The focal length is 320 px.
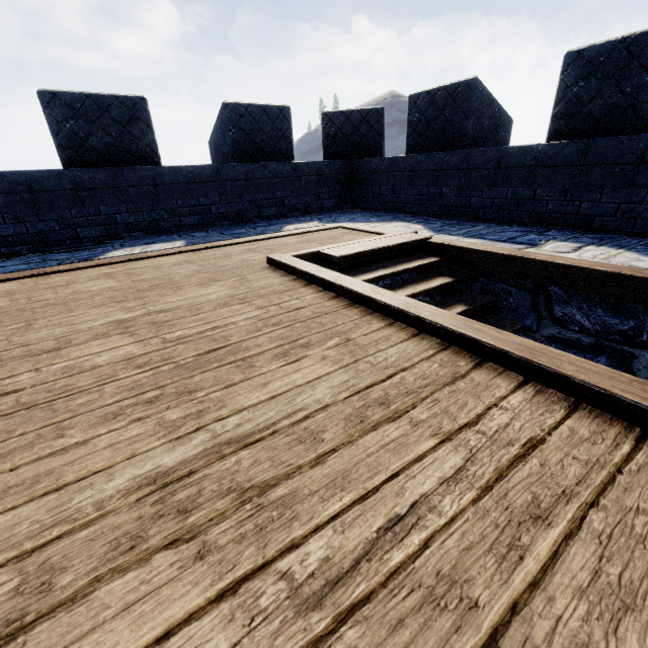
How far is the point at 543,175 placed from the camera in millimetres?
4219

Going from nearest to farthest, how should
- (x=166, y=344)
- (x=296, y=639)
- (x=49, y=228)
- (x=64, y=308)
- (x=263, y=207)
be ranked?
1. (x=296, y=639)
2. (x=166, y=344)
3. (x=64, y=308)
4. (x=49, y=228)
5. (x=263, y=207)

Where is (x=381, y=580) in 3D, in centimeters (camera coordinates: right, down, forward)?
(13, 58, 74)

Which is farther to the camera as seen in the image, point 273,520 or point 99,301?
point 99,301

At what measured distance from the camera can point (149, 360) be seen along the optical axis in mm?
1651

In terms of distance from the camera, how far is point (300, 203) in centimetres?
676

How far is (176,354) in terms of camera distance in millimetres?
1695

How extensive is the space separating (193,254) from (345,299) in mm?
2423

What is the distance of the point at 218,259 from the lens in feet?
11.8

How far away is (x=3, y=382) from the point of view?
1534 millimetres

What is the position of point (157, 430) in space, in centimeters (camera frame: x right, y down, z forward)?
(-61, 39, 119)

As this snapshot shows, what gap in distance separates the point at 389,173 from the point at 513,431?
619 centimetres

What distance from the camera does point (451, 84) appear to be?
16.9 ft

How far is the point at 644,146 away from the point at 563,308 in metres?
2.03

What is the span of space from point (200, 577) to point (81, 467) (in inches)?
23.7

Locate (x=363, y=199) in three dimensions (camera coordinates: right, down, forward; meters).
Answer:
(0.88, -2.72, 7.10)

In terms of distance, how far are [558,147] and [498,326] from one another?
263cm

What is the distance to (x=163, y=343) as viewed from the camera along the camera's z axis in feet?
5.96

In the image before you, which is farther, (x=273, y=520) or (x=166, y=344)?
(x=166, y=344)

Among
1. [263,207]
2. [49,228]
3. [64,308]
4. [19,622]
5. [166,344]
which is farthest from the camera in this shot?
[263,207]

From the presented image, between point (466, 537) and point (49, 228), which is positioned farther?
point (49, 228)

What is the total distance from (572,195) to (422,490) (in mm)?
4674

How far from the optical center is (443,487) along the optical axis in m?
0.93
